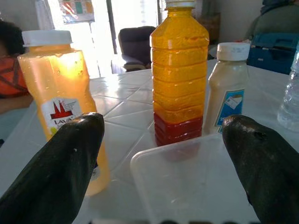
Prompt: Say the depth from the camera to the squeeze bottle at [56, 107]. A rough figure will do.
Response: 6 inches.

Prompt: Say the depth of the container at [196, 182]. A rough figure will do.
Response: 9 inches.

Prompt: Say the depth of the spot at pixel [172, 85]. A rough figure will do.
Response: 9 inches.

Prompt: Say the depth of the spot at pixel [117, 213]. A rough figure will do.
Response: 8 inches.

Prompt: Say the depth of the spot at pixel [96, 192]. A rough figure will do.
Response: 8 inches.

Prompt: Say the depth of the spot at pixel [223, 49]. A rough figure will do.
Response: 10 inches.

